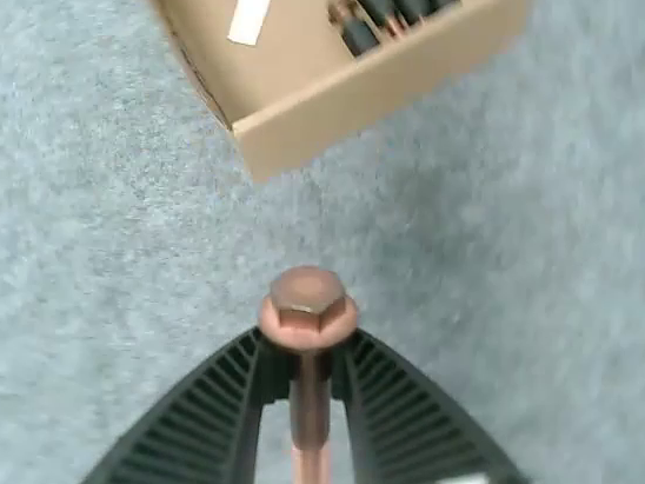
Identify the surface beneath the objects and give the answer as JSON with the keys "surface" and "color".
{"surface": "carpet-like floor", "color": "mottled blue-grey"}
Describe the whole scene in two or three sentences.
A gripper with two black ribbed fingers holds a copper-coloured bolt with a hexagonal head. Beyond it, at the top of the view, is part of an open cardboard box containing a white strip and a few black and copper-coloured items. Everything is seen over a mottled grey, carpet-like surface.
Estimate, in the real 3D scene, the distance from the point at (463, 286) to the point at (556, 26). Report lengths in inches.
~7.2 inches
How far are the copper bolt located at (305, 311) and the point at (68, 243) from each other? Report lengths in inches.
~10.2 inches
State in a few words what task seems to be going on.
Moving a copper-coloured bolt near a box
